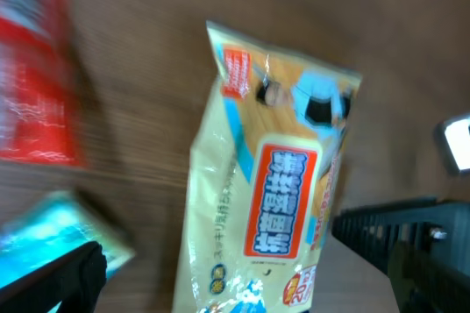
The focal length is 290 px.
jaw tips to the packet seen at <266, 153> forward along the tool axis:
11 cm.
